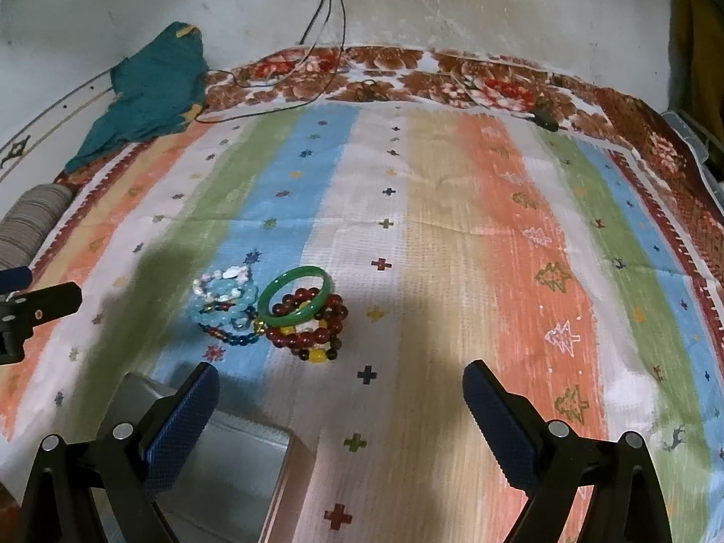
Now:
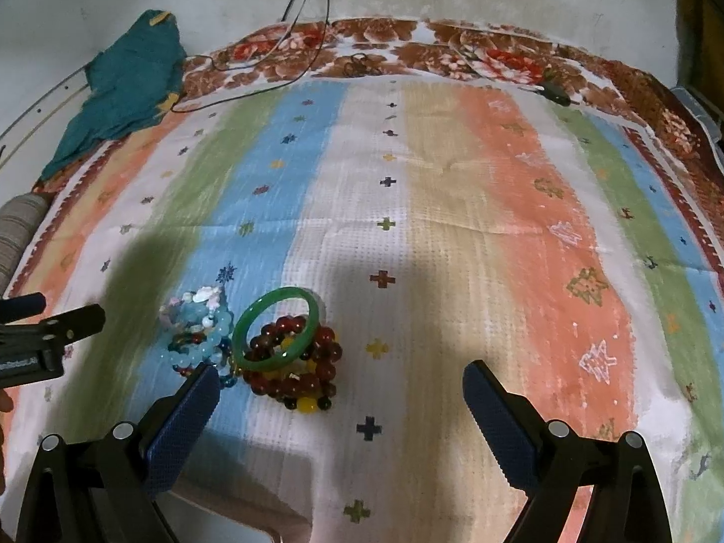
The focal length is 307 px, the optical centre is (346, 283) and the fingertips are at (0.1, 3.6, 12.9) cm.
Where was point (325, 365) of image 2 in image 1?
[334, 322]
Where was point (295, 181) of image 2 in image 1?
[312, 189]
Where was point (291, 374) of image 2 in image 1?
[306, 329]
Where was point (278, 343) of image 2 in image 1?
[297, 306]
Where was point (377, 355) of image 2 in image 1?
[375, 319]
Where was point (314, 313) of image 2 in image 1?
[326, 287]
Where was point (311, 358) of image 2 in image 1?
[323, 318]
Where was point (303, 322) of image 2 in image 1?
[317, 292]
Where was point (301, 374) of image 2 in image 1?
[315, 329]
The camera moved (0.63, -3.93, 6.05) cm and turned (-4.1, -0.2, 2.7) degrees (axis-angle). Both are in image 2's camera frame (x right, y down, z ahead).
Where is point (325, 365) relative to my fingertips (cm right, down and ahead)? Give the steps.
Match in image 1: (334, 322)
Lens distortion: small
With the camera's turn undone = (334, 322) rotated by (4.1, 0.2, -2.7) degrees = (336, 300)
Parallax in y = 300 − 365 = -65 px
Pixels from centre = 300 − 283 = 17 px
Depth = (focal length × move down − pixels from centre × move ahead) ÷ parallax = (307 × (-3.93) − 17 × 6.05) ÷ (-65) = (-1206.51 − 102.85) ÷ (-65) = -1309.36 ÷ (-65) = 20.1 cm
Right of the camera ≈ -1.4 cm
Down from the camera ≈ 5.6 cm
Offset = (right, down, depth) − fingertips = (-1.4, 5.6, 20.1) − (0.1, 3.6, 12.9) = (-1.5, 2.0, 7.2) cm
If I closed now, would that point be between the fingertips? no
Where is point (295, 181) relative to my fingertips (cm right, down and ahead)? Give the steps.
Match in image 1: (312, 189)
Lens distortion: small
With the camera's turn undone = (312, 189) rotated by (4.1, 0.2, -2.7) degrees = (307, 166)
Parallax in y = 166 − 181 = -15 px
Pixels from centre = 166 − 283 = -117 px
Depth = (focal length × move down − pixels from centre × move ahead) ÷ parallax = (307 × (-3.93) − (-117) × 6.05) ÷ (-15) = (-1206.51 − (-707.85)) ÷ (-15) = -498.66 ÷ (-15) = 33.2 cm
Right of the camera ≈ -5.7 cm
Down from the camera ≈ -11.5 cm
Offset = (right, down, depth) − fingertips = (-5.7, -11.5, 33.2) − (0.1, 3.6, 12.9) = (-5.8, -15.1, 20.3) cm
If I closed now, would that point be between the fingertips? no
